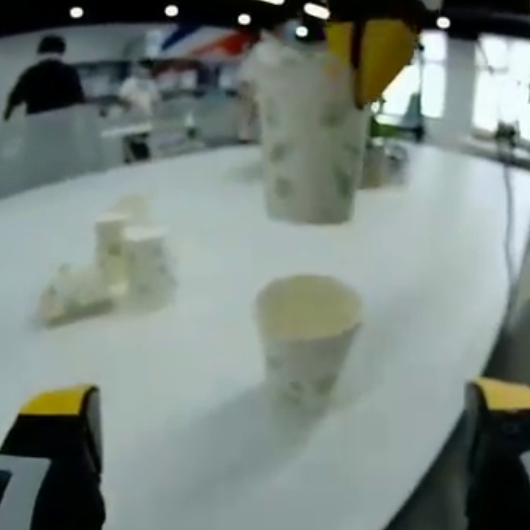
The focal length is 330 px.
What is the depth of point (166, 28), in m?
4.393
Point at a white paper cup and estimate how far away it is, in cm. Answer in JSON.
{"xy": [307, 312], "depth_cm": 23.5}
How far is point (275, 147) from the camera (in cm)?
16.6
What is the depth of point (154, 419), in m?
0.217
